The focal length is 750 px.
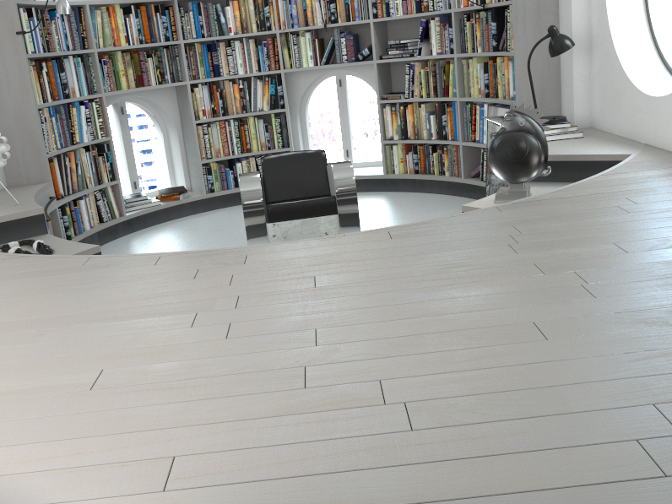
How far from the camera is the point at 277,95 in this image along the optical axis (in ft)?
25.2

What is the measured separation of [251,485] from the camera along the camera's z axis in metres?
1.51

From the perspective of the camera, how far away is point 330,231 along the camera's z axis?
5.38 metres

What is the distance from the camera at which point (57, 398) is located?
1987mm

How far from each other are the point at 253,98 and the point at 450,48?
2.00 m

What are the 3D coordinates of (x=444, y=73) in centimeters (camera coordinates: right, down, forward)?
(98, -162, 677)

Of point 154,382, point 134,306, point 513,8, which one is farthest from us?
point 513,8

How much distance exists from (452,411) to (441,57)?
5.40 m

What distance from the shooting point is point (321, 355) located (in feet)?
6.84

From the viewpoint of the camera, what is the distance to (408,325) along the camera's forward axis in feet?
7.31

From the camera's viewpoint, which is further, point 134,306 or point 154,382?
point 134,306

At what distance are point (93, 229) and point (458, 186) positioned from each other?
327cm

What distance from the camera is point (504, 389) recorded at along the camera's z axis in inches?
70.4

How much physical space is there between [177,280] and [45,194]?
3.17 metres

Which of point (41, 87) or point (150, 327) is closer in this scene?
point (150, 327)

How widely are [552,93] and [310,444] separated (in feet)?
15.5

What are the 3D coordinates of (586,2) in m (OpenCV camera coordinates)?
(1.78, -1.77, 5.30)

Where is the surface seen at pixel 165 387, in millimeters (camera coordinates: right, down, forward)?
(-451, 360, 1986)

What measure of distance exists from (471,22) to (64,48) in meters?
3.39

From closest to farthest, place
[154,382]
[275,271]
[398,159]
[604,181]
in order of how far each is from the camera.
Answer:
[154,382], [275,271], [604,181], [398,159]

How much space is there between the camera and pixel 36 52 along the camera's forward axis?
5751 millimetres

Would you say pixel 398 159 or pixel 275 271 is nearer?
pixel 275 271

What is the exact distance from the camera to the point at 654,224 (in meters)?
2.97
